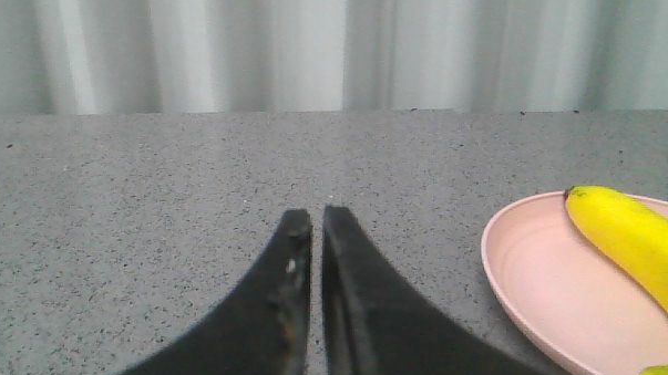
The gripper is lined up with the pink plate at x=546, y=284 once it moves 157mm right and 159mm down.
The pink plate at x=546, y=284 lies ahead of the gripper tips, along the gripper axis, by 203mm.
